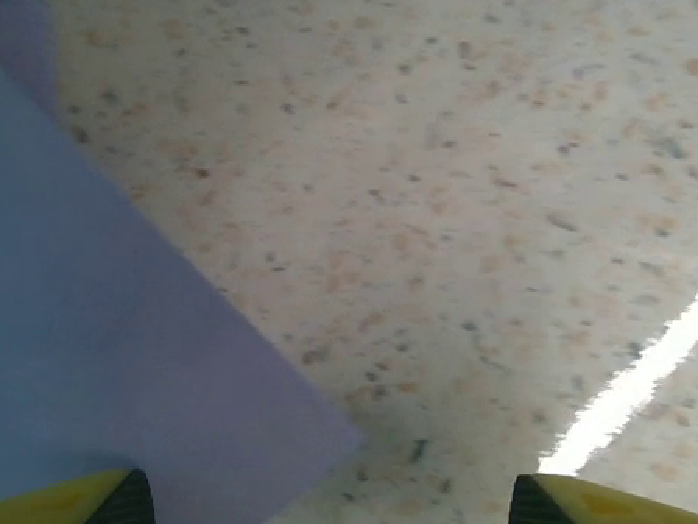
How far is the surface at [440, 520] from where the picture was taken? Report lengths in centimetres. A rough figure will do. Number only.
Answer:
12
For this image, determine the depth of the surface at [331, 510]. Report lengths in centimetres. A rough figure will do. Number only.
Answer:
12
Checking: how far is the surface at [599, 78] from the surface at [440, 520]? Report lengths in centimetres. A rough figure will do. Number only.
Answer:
10
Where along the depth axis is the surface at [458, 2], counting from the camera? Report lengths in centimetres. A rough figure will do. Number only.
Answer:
13
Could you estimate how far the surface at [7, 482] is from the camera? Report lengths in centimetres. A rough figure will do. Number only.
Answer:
11
